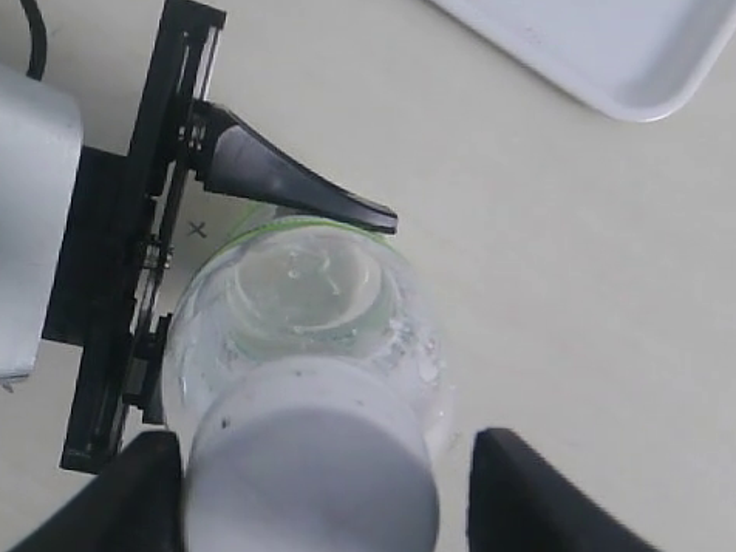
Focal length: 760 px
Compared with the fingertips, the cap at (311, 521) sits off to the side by 0.1 inches left.
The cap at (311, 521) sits 4.0 inches from the camera.
